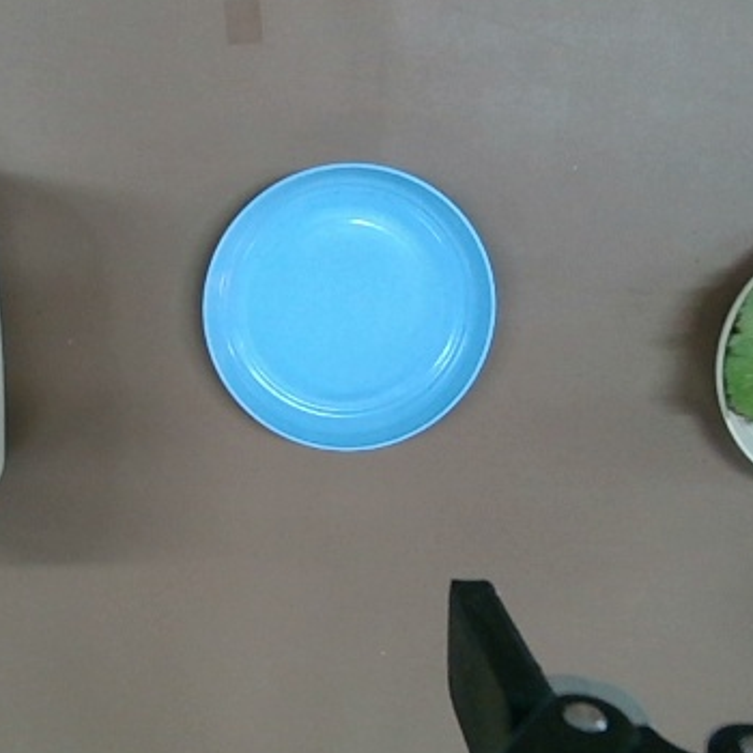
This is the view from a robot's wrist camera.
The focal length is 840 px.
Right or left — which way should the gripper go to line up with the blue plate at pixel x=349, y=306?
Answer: Right.
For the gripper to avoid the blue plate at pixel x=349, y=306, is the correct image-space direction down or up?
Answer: Down.
